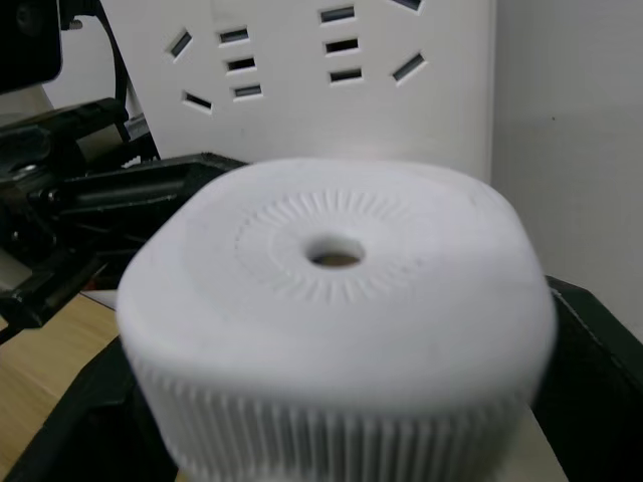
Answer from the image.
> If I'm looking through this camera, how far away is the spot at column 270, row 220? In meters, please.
0.070 metres
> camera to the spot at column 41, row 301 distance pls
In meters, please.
0.095 metres
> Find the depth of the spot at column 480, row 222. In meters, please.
0.068 metres
